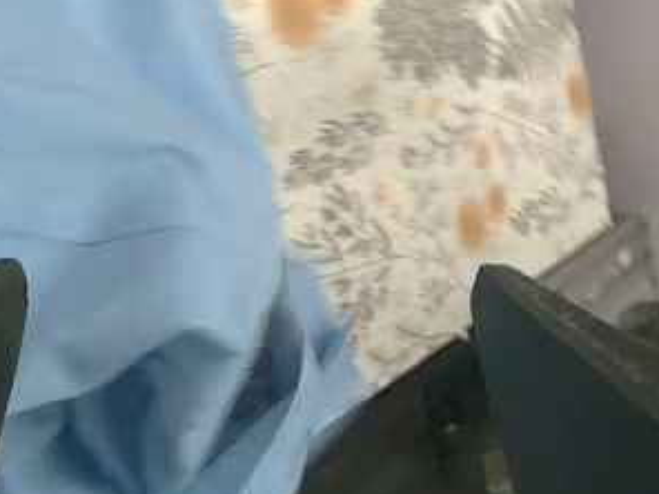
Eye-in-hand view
Checking: how far is the surface at (201,72) from my camera right now? I need it in centimetres. Tell me briefly.
It's 40.3 cm away.
which is deeper the surface at (490,85) or the surface at (597,463)
Tell me briefly.
Farther: the surface at (490,85)
Does the surface at (243,10) sit beyond the 21 cm mark from the camera? Reply YES or NO.
YES
Please tell me the depth of the surface at (573,323) as seen from the camera. I need it in centimetres. Tell me briefly.
The camera is 11.6 cm from the surface at (573,323).
Give me the range from the camera to the surface at (633,483). I need it in centimetres. Tell me briefly.
Somewhere near 9.3 cm.
